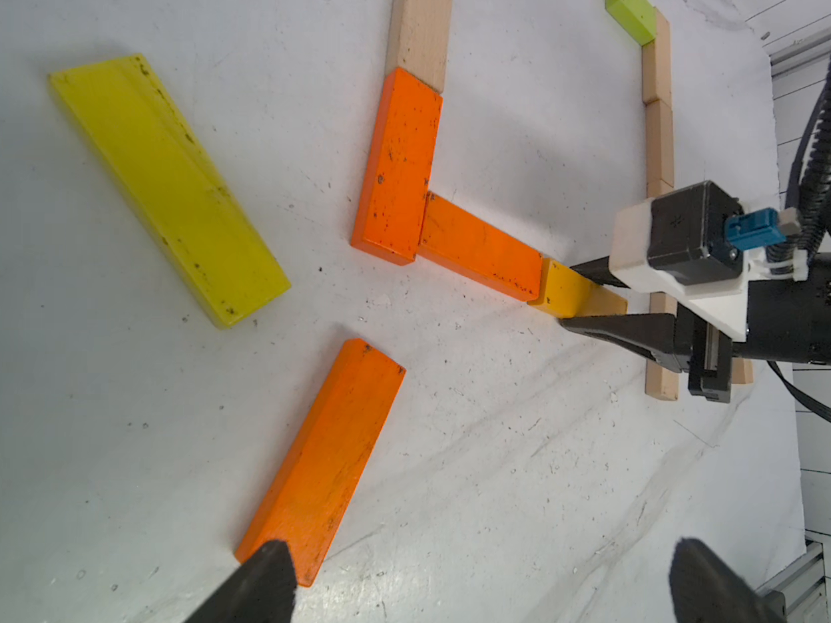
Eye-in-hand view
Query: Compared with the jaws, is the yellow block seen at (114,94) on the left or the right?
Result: Left
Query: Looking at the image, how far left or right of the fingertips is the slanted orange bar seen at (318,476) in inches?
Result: Left 2.4 in
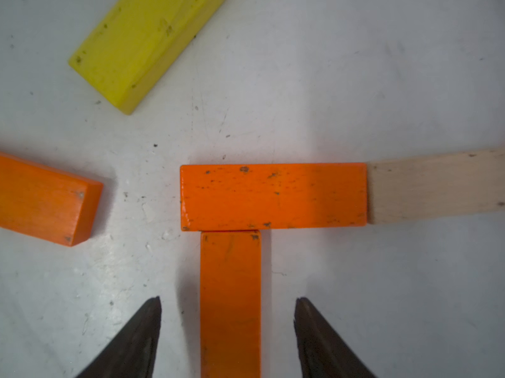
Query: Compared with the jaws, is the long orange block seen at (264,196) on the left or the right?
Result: Right
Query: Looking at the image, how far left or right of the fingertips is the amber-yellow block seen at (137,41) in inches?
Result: Left 1.5 in
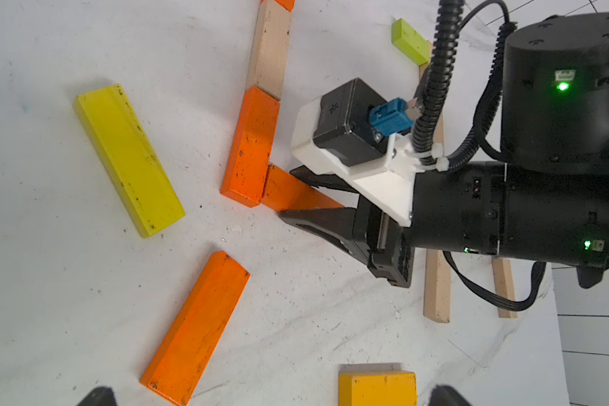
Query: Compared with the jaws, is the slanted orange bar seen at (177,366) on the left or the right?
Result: Left
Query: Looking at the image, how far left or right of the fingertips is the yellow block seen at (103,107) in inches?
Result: Left 3.8 in
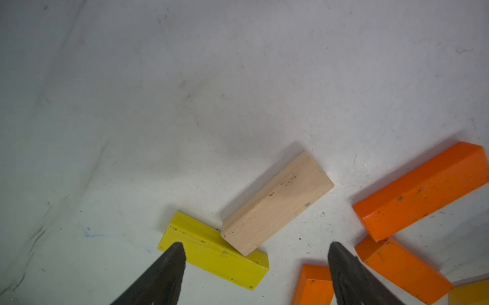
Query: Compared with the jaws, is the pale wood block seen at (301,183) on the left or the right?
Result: Right
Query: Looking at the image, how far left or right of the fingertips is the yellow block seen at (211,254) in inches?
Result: Left 1.3 in
